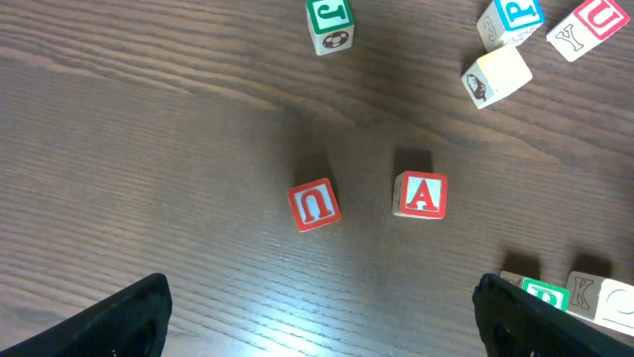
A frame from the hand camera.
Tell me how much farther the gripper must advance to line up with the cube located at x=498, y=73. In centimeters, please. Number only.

16

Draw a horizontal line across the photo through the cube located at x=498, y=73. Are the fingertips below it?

yes

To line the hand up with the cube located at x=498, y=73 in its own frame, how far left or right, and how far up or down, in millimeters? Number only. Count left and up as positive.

-127, 40

